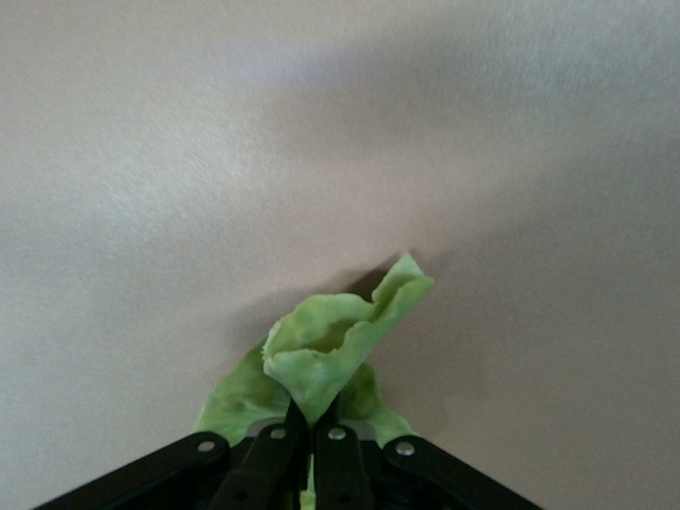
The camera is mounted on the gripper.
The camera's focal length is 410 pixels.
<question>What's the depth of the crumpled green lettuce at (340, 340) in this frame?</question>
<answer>About 139 mm.</answer>
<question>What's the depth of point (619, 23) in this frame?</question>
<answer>About 122 mm.</answer>
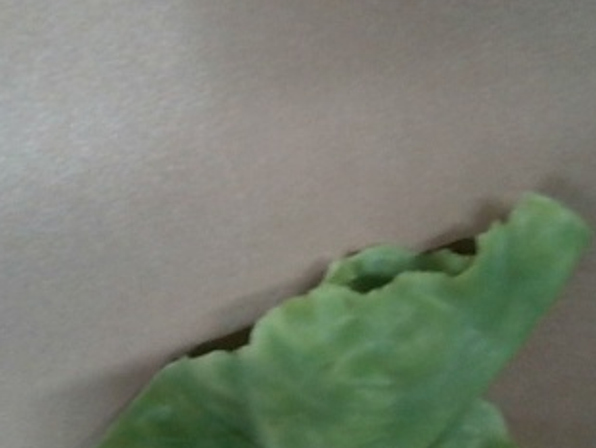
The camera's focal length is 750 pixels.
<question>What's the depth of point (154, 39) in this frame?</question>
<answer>About 147 mm.</answer>
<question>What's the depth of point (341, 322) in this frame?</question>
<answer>About 142 mm.</answer>
